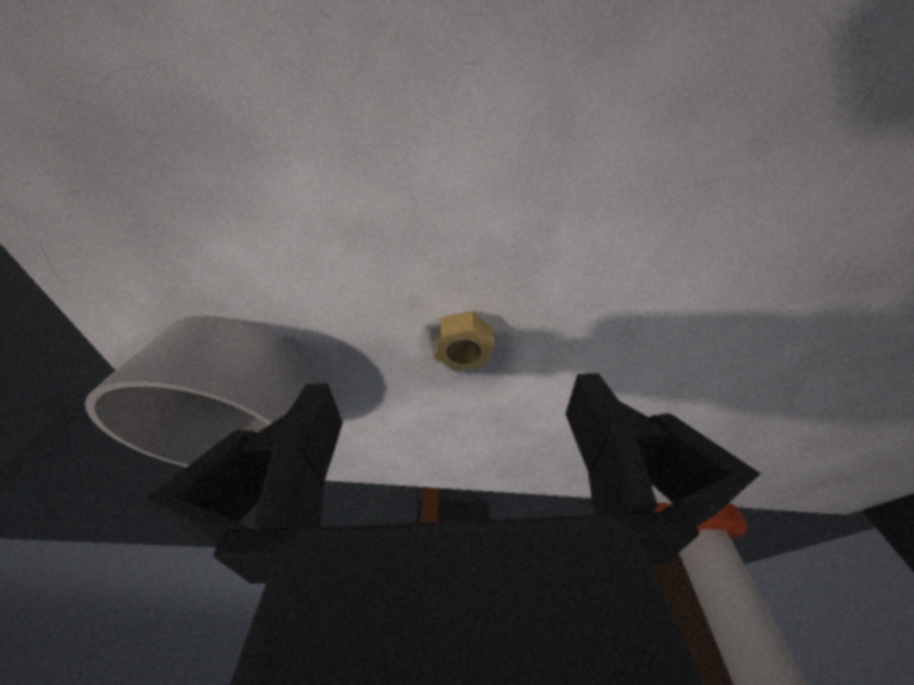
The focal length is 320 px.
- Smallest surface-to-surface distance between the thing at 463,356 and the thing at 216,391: 7 centimeters
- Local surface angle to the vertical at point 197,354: 4 degrees
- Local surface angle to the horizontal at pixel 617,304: 0 degrees
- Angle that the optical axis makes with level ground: 45 degrees
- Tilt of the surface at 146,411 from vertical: 4 degrees
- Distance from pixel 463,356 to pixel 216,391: 11 centimeters
